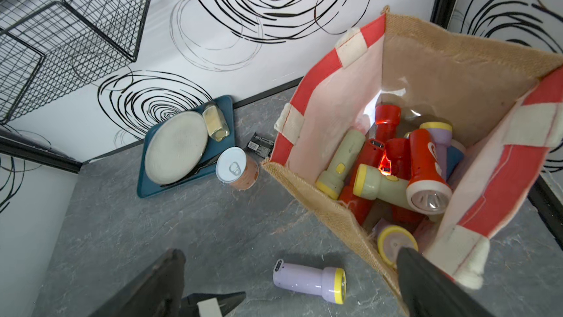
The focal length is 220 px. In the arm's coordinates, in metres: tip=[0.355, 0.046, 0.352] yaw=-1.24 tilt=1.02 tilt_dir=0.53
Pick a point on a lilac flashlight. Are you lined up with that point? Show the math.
Lilac flashlight: pixel (295, 278)
Spot straight below the gripper: (353, 269)
Gap right in the image ≈ -0.095 m
Gap up in the image ≈ -0.014 m
Image right, in the arm's axes = (cos(yaw), sin(yaw)) = (cos(-1.24), sin(-1.24)) = (0.325, -0.946)
Image up, in the arm's axes = (-sin(yaw), cos(yaw)) = (0.946, 0.325)
Move = gap right × image right + gap up × image up = -0.095 × (0.325, -0.946) + (-0.014) × (0.946, 0.325) = (-0.044, 0.085) m
Target = tip + move = (0.355, 0.046) + (-0.044, 0.085) = (0.311, 0.131) m
Length of the move = √((-0.044)² + 0.085²) = 0.096 m
Lined up (within 0.02 m)? 0.096 ≥ 0.02, so no
